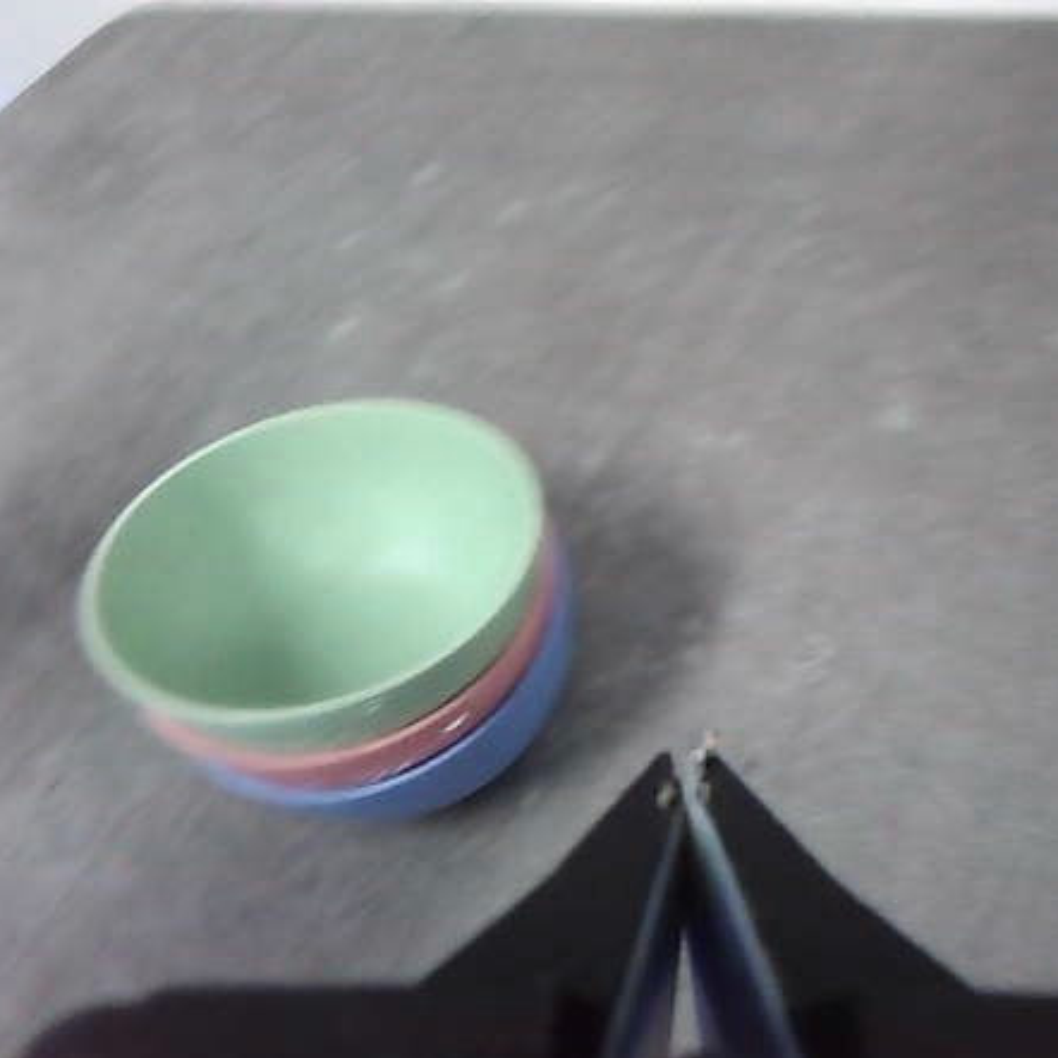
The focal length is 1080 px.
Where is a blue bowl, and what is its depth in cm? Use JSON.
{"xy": [463, 767], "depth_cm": 37.0}
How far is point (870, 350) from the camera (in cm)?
52.7
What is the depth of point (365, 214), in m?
0.68
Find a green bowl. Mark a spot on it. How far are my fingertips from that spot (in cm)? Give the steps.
Where the fingertips would meet: pixel (685, 779), depth ≈ 13.4 cm
Green bowl: pixel (324, 573), depth ≈ 44.0 cm
Forward = object depth - fingertip depth = 44.0 - 13.4 = 30.6 cm
Right of the fingertips ≈ -14.7 cm
Down from the fingertips ≈ -2.5 cm
Distance = √(forward² + right² + down²) = √(30.6² + (-14.7)² + (-2.5)²) = 34.0 cm
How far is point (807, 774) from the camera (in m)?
0.40
